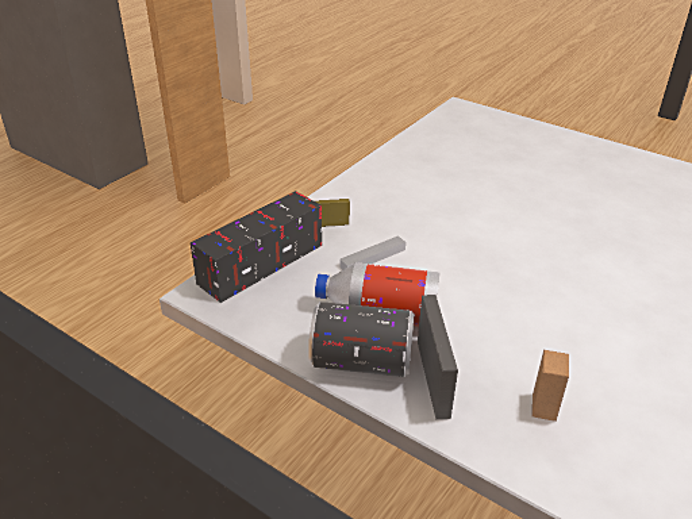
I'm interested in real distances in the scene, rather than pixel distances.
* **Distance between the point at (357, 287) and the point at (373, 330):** 87 mm
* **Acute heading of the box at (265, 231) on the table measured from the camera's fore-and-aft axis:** 44 degrees
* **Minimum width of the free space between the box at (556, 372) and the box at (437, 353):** 86 mm
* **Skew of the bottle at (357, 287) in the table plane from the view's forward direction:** 80 degrees
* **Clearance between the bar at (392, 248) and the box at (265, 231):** 52 mm
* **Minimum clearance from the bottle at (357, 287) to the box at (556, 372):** 133 mm
